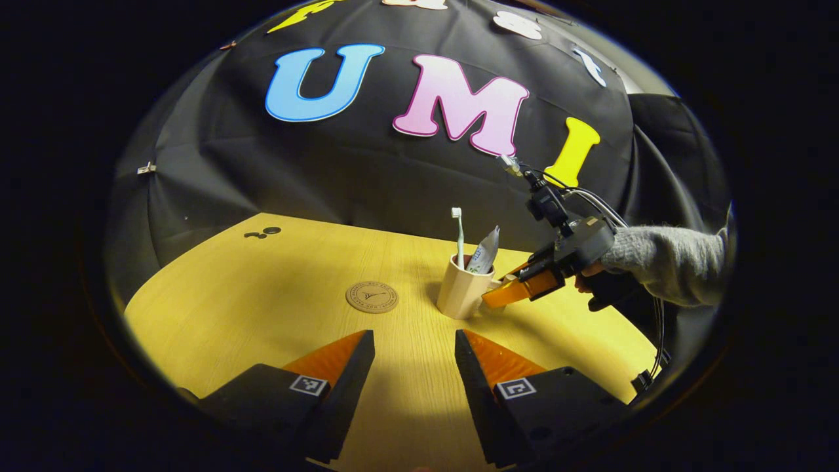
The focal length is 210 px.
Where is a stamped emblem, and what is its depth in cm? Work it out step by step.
Location: (371, 297)
Opposite edges: (345, 297), (398, 297)
Apparent size = 398 - 345 = 53 px
Physical size: about 9.2 cm
Distance = focal length * physical size / apparent size = 210 * 9.2 / 53 = 36.5 cm
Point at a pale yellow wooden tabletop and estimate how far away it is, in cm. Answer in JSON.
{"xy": [262, 302], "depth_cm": 25.5}
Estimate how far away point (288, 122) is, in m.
0.396
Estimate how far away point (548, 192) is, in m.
0.204
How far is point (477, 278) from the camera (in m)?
0.294
